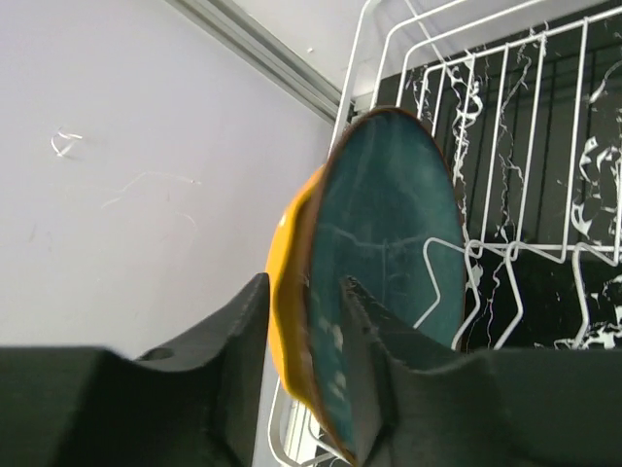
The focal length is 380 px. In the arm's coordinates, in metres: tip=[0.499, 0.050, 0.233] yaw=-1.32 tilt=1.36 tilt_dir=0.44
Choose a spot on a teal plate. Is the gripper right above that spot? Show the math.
Teal plate: at (387, 192)
Going straight down, the gripper lands at: (495, 348)
Error right in the image ≈ -0.006 m
Error up in the image ≈ 0.081 m
Image right, in the arm's axes = (cos(yaw), sin(yaw)) = (cos(-1.32), sin(-1.32)) = (0.248, -0.969)
Image up, in the arm's axes = (-sin(yaw), cos(yaw)) = (0.969, 0.248)
Move = error right × image right + error up × image up = -0.006 × (0.248, -0.969) + 0.081 × (0.969, 0.248) = (0.077, 0.026) m
Goal = tip + move = (0.499, 0.050) + (0.077, 0.026) = (0.576, 0.076) m
Distance to move = √(0.077² + 0.026²) = 0.081 m
Lined up (within 0.02 m)? 0.081 ≥ 0.02, so no
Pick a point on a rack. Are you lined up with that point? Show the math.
Rack: at (445, 91)
Going straight down, the gripper lands at: (495, 348)
Error right in the image ≈ 0.000 m
Error up in the image ≈ 0.263 m
Image right, in the arm's axes = (cos(yaw), sin(yaw)) = (cos(-1.32), sin(-1.32)) = (0.248, -0.969)
Image up, in the arm's axes = (-sin(yaw), cos(yaw)) = (0.969, 0.248)
Move = error right × image right + error up × image up = 0.000 × (0.248, -0.969) + 0.263 × (0.969, 0.248) = (0.255, 0.065) m
Goal = tip + move = (0.499, 0.050) + (0.255, 0.065) = (0.754, 0.115) m
Distance to move = √(0.255² + 0.065²) = 0.263 m
Lined up (within 0.02 m)? 0.263 ≥ 0.02, so no
